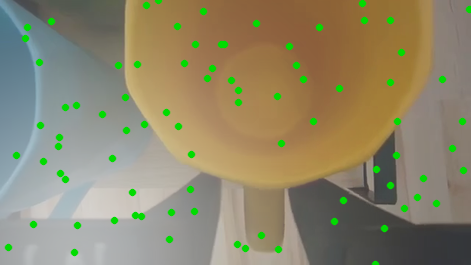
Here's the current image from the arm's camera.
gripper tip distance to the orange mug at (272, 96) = 4.3 centimetres.
